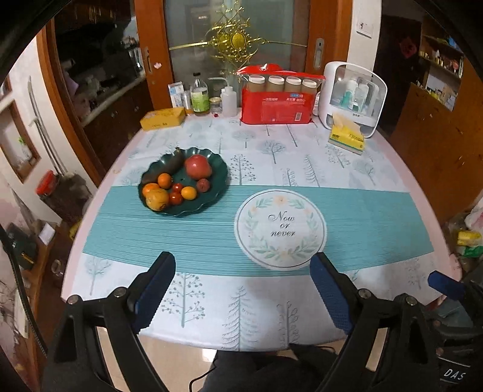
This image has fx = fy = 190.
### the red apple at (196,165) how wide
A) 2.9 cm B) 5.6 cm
B) 5.6 cm

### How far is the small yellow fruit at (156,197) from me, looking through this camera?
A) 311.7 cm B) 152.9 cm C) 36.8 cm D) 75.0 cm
C) 36.8 cm

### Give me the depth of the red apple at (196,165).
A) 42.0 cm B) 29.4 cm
A) 42.0 cm

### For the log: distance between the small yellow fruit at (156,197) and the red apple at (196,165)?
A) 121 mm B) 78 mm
A) 121 mm

